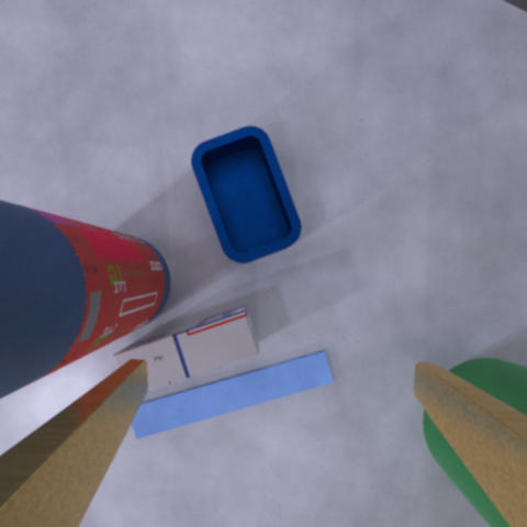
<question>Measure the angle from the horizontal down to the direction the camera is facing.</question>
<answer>approx. 88 deg</answer>
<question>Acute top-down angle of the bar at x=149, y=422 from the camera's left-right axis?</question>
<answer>approx. 16 deg</answer>
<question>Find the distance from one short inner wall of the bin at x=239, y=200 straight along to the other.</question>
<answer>approx. 64mm</answer>
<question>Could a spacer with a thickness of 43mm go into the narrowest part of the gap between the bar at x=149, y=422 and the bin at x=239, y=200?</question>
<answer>yes</answer>
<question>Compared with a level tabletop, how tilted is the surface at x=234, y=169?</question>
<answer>approx. 0 deg</answer>
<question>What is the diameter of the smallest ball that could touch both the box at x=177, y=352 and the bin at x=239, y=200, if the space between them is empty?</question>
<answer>approx. 27mm</answer>
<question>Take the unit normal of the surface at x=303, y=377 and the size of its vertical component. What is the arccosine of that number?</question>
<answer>approx. 0 deg</answer>
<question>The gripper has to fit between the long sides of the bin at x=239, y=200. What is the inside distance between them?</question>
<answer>approx. 37mm</answer>
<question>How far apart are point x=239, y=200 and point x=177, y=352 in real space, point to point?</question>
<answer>approx. 101mm</answer>
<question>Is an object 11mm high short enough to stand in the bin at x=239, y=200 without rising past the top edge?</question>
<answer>yes</answer>
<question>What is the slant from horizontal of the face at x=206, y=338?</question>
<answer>approx. 0 deg</answer>
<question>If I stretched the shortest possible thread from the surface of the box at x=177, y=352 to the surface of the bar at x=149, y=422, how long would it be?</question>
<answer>approx. 13mm</answer>
